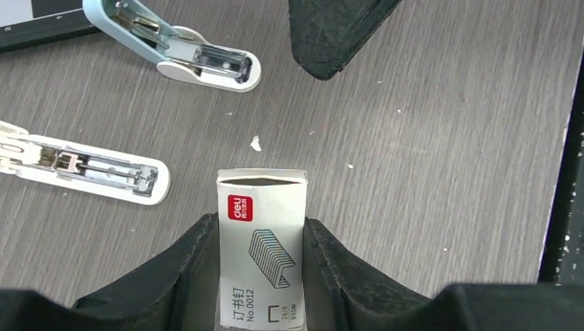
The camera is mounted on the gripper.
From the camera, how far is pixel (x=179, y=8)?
11.4 inches, roughly.
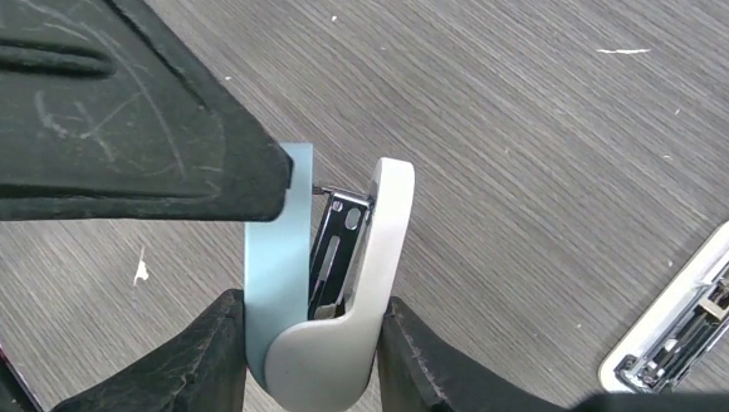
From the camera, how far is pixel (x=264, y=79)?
12.9 inches, roughly.
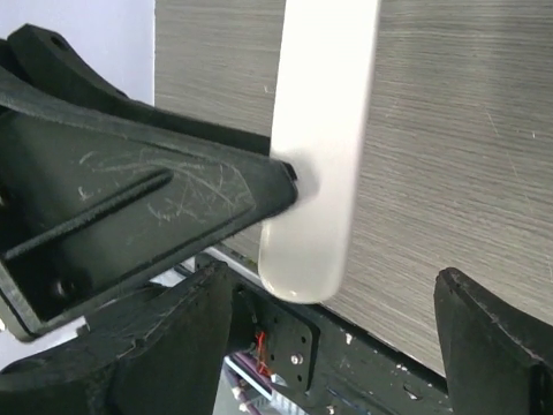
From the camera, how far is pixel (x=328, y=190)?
5.7 inches, roughly.
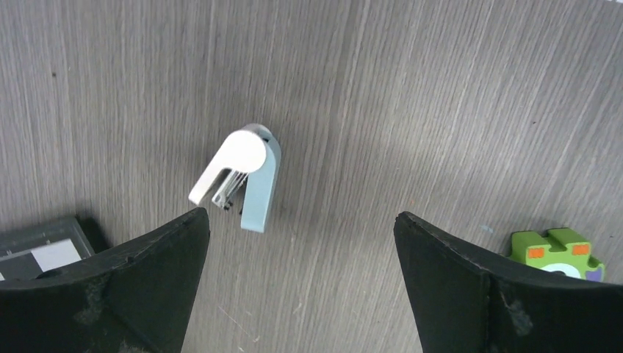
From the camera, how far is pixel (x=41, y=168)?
9.1 inches, roughly.
